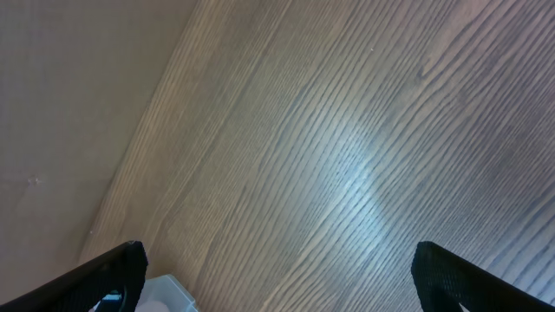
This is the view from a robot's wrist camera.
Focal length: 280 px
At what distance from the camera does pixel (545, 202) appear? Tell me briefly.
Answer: 0.270 metres.
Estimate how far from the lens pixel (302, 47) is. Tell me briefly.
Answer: 0.384 metres or so.
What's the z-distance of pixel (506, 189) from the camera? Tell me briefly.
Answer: About 0.283 metres from the camera.
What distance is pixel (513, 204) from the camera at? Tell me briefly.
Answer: Estimated at 0.280 metres.
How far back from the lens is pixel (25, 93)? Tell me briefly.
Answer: Around 0.366 metres.
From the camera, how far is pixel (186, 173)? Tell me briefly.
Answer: 0.463 metres, roughly.
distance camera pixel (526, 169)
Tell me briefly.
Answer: Depth: 0.277 metres.
